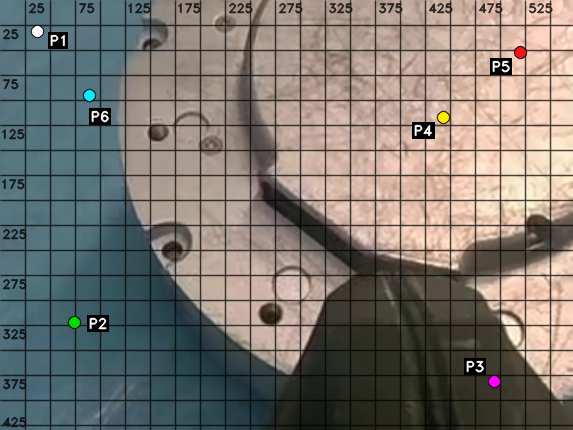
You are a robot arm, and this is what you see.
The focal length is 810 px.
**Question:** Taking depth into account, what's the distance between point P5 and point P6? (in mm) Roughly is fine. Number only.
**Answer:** 90

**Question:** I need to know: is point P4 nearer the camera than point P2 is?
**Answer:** yep

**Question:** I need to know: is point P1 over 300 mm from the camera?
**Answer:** nope

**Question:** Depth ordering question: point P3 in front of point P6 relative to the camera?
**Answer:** yep

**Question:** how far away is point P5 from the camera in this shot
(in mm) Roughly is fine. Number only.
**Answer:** 115

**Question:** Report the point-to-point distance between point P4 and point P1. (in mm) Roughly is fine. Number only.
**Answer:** 103

